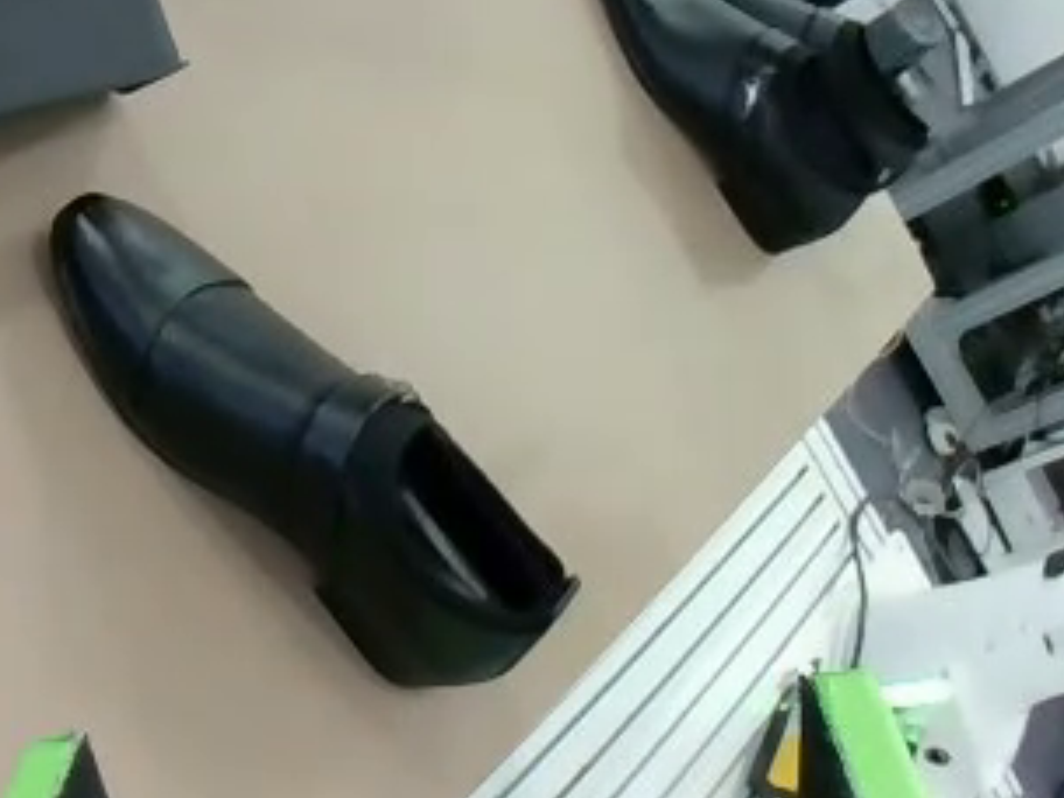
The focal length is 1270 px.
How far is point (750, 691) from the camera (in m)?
0.939
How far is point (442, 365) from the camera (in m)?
0.666
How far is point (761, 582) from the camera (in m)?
0.993
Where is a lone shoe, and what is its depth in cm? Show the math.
Pixel: (295, 435)
Edges: (63, 209), (522, 655)
Apparent span = √((522 − 63)² + (655 − 209)²) = 640 px
Real span ≈ 26.9 cm
Distance from the camera = focal length × real span ÷ apparent span = 1270 × 26.9 ÷ 640 = 53.4 cm
